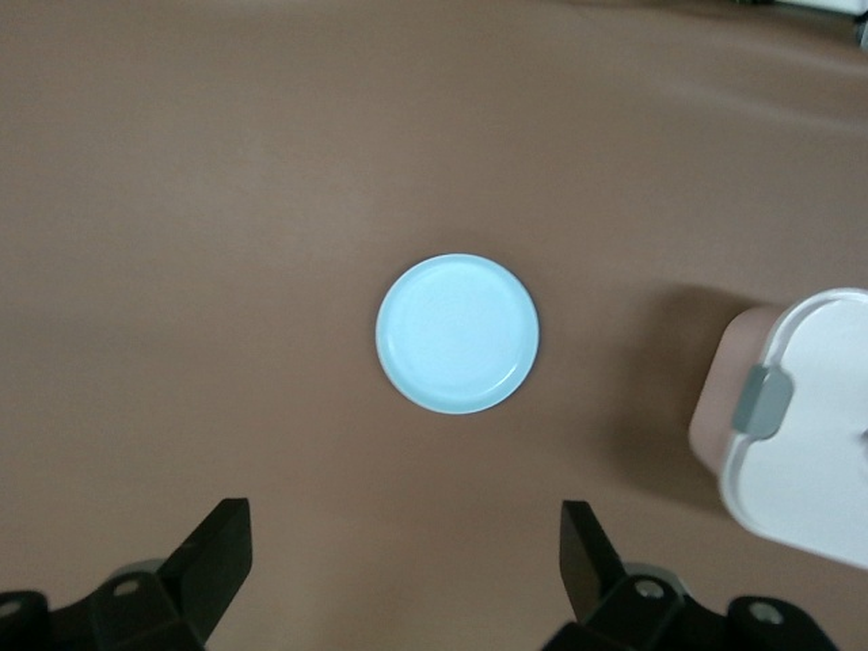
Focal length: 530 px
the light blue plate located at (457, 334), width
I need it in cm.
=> 18.8 centimetres.
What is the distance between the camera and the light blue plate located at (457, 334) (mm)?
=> 620 millimetres.
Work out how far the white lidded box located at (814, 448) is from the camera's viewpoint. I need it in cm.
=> 47.0 centimetres.
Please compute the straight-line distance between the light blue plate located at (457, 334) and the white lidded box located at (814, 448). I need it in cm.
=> 36.5 centimetres.
